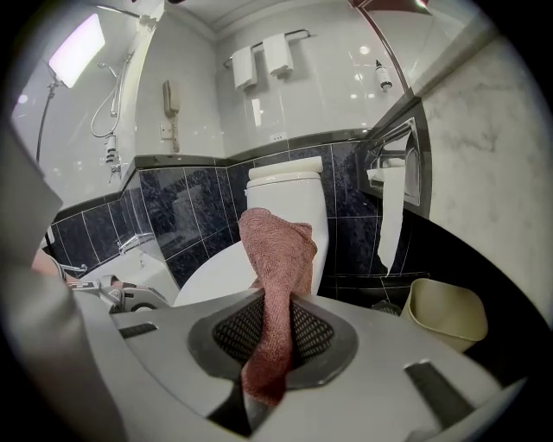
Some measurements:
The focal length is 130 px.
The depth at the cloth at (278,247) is 106mm.
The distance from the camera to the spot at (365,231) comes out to 667mm.
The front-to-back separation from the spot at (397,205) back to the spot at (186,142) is 327mm.
